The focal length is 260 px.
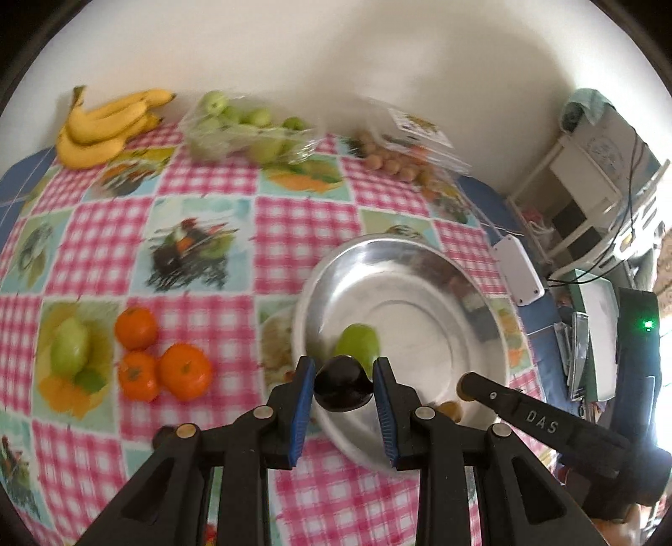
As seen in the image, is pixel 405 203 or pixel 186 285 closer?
pixel 186 285

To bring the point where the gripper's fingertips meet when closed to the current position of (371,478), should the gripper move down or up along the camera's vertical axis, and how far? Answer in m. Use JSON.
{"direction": "down", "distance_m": 0.113}

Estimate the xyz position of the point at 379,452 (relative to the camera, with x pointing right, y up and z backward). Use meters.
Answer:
(0.029, -0.119, -0.168)

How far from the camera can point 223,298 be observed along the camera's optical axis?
0.202 m

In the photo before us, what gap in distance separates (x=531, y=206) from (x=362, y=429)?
0.701 meters

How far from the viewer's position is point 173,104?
0.260m

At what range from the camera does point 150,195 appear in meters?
0.217

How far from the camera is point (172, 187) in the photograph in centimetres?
23.1

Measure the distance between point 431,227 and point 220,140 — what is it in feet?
0.977

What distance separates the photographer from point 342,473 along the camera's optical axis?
0.167m

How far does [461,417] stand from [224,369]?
8.21 inches

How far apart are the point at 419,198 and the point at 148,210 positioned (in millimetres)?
366

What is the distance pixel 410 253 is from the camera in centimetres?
26.8

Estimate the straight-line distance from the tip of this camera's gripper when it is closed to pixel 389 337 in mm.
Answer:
117

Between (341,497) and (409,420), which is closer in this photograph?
(409,420)

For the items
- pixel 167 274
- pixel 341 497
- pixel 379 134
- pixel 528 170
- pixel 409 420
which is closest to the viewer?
pixel 409 420

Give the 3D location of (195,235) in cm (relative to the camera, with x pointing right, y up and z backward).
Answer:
(-14.1, 5.8, -21.8)

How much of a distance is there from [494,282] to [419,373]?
0.711 feet

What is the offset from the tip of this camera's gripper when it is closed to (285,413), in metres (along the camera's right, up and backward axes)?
(-0.018, -0.005, 0.051)

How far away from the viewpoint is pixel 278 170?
29.4 cm

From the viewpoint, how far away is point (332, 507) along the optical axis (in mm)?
150

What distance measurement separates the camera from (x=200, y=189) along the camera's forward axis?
0.241 meters

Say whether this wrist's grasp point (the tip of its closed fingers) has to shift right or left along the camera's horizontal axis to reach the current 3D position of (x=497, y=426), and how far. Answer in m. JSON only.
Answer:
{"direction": "right", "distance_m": 0.051}

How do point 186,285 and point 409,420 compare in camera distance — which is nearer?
point 409,420

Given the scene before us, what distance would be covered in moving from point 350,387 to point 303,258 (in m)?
0.159

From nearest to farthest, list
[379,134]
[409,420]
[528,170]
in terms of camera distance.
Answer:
[409,420] → [379,134] → [528,170]

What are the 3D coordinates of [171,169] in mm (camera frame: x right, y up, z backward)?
(-210, 156, -241)
